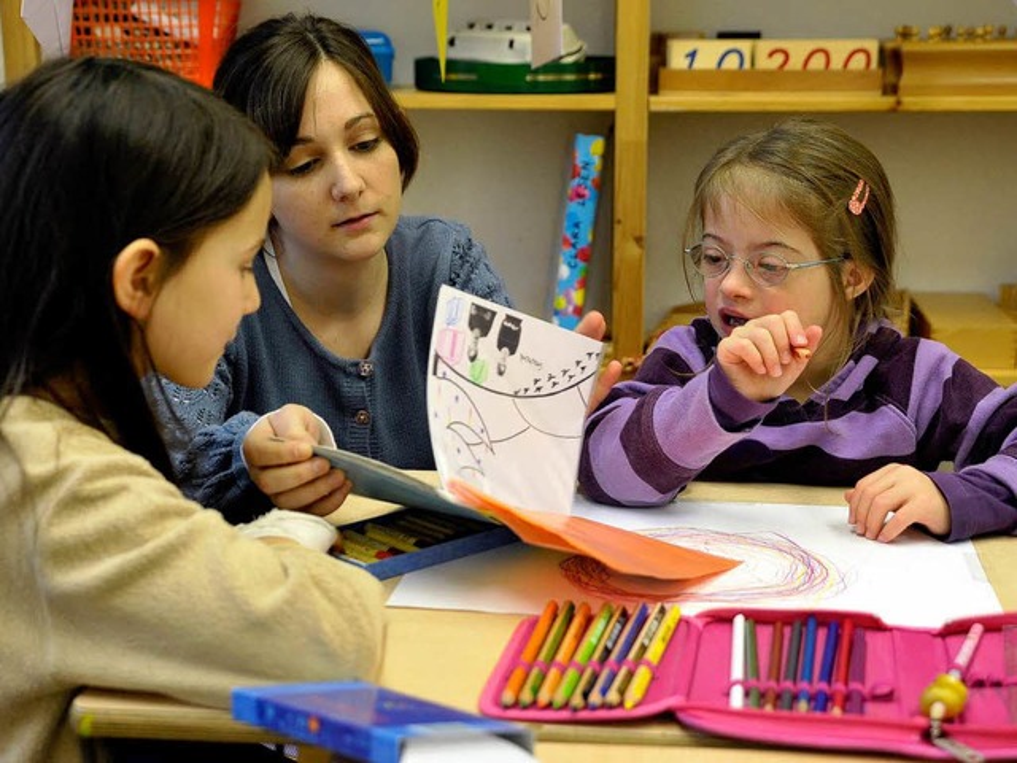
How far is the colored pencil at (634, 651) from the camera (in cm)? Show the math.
Opposite edges: (661, 603), (609, 707)
Actual size across the line of sight ≈ 8.7 cm
Size in pixels = √((661 − 609)² + (707 − 603)²) = 116 px
Focal length ≈ 2640 px
Distance = focal length × actual size ÷ size in pixels = 2640 × 8.7 ÷ 116 = 198.0 cm
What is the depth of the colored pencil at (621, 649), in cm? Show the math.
Opposite edges: (645, 604), (591, 708)
Actual size across the line of sight ≈ 8.9 cm
Size in pixels = √((645 − 591)² + (708 − 604)²) = 117 px
Distance = focal length × actual size ÷ size in pixels = 2640 × 8.9 ÷ 117 = 200.8 cm
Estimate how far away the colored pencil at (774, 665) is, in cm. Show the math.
Opposite edges: (781, 621), (769, 709)
Actual size across the line of sight ≈ 6.6 cm
Size in pixels = √((781 − 769)² + (709 − 621)²) = 89 px
Distance = focal length × actual size ÷ size in pixels = 2640 × 6.6 ÷ 89 = 195.8 cm
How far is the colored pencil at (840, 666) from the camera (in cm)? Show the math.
Opposite edges: (848, 617), (836, 714)
Actual size across the line of sight ≈ 7.3 cm
Size in pixels = √((848 − 836)² + (714 − 617)²) = 98 px
Distance = focal length × actual size ÷ size in pixels = 2640 × 7.3 ÷ 98 = 196.7 cm
